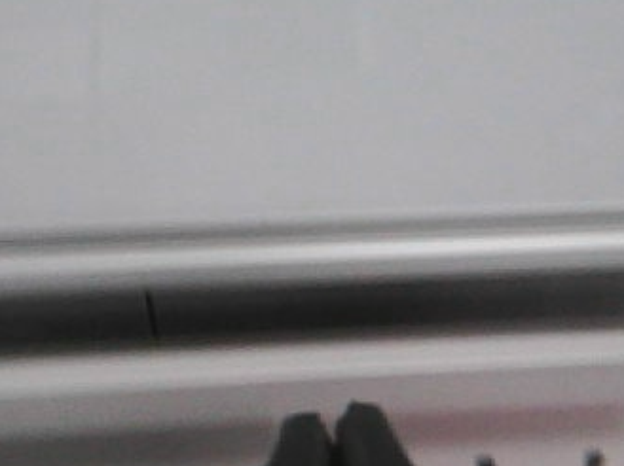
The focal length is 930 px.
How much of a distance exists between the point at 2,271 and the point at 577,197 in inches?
6.64

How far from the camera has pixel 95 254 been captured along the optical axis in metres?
0.27

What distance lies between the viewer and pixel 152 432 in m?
0.33

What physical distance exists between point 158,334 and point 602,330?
14.7 cm

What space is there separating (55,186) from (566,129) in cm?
14.3

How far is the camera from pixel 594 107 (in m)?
0.25

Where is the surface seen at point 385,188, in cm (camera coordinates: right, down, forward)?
(2.1, -1.3, 26.5)

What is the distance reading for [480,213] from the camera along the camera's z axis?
0.887ft

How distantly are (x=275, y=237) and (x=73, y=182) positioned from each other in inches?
2.33

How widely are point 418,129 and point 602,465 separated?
0.534 ft

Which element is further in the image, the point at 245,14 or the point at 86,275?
the point at 86,275

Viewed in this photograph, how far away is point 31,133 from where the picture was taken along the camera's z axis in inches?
9.92

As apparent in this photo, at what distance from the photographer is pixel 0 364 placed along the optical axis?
30.6cm

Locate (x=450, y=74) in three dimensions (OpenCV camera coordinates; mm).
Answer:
(37, -42, 245)

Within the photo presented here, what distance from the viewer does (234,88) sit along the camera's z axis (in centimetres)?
24.6

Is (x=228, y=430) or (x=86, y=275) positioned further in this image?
(x=228, y=430)

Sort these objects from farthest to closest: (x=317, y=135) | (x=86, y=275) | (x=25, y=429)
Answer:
(x=25, y=429) > (x=86, y=275) > (x=317, y=135)

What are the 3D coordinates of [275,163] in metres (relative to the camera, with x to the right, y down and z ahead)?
(-0.010, -0.019, 0.259)

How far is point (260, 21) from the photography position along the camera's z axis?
23.6cm

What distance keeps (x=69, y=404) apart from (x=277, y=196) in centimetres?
10.5

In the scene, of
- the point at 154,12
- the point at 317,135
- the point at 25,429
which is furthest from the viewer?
the point at 25,429

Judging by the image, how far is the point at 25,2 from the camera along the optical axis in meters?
0.23

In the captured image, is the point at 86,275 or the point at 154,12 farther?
the point at 86,275
